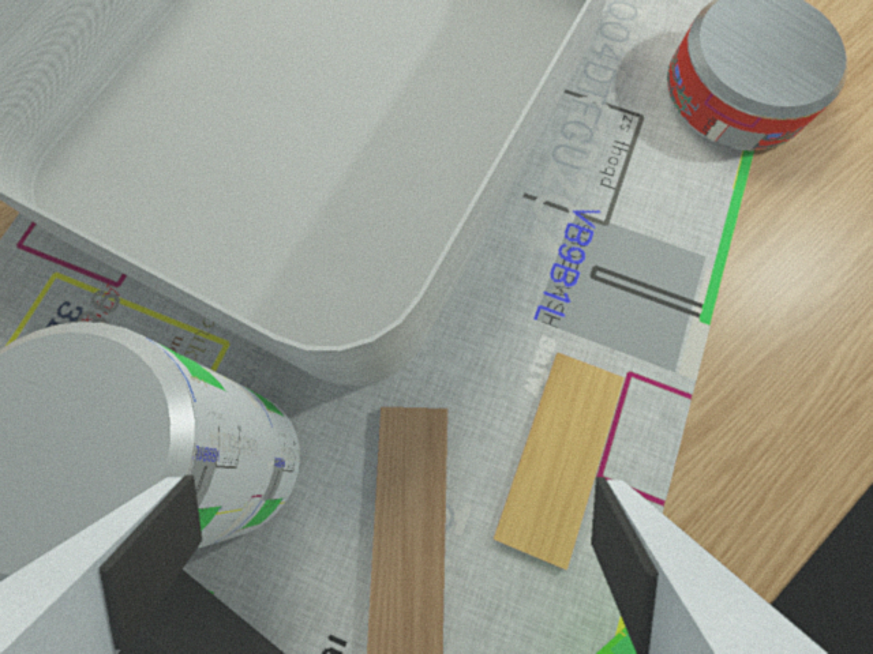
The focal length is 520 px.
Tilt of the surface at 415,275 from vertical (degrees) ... 90 degrees
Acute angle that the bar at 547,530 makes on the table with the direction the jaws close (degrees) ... 69 degrees
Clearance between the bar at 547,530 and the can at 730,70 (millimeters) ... 150 mm
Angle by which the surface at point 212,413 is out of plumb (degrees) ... 0 degrees
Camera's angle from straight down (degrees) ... 16 degrees
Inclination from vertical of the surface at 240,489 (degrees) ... 0 degrees
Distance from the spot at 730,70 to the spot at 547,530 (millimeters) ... 250 mm
